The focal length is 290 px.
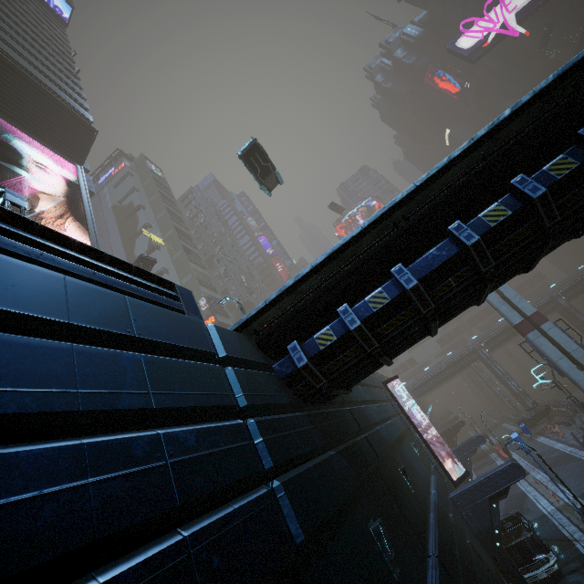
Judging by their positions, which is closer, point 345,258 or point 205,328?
point 205,328

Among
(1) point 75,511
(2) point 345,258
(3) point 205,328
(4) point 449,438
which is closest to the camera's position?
(1) point 75,511

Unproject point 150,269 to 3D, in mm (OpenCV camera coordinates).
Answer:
(-14343, -2260, 29516)

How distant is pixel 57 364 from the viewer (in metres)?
2.56

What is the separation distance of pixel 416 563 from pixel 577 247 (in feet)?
323

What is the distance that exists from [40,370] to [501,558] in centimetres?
1939

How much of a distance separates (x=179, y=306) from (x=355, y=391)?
893 cm

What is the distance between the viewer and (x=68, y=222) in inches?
1037

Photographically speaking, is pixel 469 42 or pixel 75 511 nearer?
pixel 75 511

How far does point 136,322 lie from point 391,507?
7.95m

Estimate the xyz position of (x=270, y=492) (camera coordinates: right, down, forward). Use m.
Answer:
(-0.28, 2.60, 3.79)

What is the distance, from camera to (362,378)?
7.46 m

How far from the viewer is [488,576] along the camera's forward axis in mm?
10883

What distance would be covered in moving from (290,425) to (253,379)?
1.12 meters

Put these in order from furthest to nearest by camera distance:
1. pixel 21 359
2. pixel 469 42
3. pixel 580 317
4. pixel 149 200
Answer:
1. pixel 149 200
2. pixel 469 42
3. pixel 580 317
4. pixel 21 359

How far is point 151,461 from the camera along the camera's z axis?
8.89ft

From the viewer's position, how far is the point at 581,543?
14789 mm

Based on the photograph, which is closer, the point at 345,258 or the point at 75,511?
the point at 75,511

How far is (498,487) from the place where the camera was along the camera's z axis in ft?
45.1

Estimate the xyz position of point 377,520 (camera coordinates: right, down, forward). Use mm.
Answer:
(1776, 4758, 6078)

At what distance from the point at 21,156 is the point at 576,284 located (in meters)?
87.8

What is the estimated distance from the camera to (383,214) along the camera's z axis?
5.91 metres

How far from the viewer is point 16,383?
2211 mm
